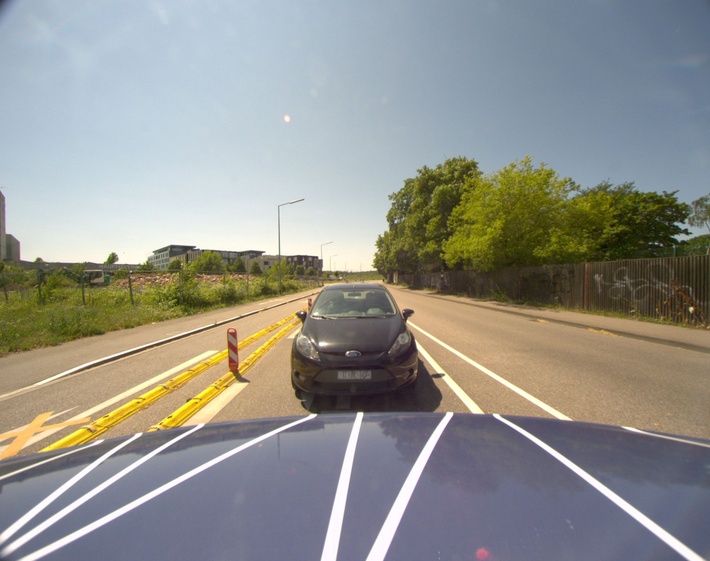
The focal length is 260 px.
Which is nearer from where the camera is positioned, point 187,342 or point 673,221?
point 187,342

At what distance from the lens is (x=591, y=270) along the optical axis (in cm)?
1045

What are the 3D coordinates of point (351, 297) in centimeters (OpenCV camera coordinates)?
(-5, 29, 463)

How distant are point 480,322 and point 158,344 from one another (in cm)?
1039

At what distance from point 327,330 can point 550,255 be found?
13.4m

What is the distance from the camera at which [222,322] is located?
1043 centimetres

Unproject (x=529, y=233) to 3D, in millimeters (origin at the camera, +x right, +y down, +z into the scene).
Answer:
(9302, -2513, 13913)

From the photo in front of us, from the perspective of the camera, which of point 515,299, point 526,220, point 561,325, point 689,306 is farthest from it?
point 515,299

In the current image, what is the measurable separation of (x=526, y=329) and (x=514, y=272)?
7.61 metres

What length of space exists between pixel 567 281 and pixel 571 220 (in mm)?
6206

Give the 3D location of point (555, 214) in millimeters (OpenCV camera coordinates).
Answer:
(12363, -4053, 16025)

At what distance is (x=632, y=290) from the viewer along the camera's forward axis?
8993 mm

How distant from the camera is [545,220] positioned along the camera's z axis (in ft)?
51.8

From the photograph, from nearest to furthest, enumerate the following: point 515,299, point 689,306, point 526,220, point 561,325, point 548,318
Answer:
point 689,306 < point 561,325 < point 548,318 < point 526,220 < point 515,299

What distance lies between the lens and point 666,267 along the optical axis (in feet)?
26.3

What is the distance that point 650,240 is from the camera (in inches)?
1646

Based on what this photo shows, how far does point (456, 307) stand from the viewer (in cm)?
1529

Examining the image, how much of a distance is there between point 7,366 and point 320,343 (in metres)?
6.88

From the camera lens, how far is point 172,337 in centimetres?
783

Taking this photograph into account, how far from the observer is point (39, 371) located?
5.18 meters

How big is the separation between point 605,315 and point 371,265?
56.9 meters

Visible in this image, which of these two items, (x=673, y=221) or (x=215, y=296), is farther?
(x=673, y=221)

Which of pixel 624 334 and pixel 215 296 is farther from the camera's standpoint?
pixel 215 296
